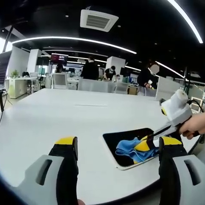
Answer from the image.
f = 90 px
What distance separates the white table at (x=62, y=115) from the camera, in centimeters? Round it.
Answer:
The depth is 42 cm.
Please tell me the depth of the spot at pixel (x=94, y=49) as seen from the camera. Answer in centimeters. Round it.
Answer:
That's 480 cm.
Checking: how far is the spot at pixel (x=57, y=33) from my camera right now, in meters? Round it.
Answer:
The camera is 2.69 m from the spot at pixel (x=57, y=33).
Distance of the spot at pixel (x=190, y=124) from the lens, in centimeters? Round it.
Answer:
The spot at pixel (x=190, y=124) sits about 13 cm away.
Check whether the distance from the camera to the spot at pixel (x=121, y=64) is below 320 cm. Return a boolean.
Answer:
False
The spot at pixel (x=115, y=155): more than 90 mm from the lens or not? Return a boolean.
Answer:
True
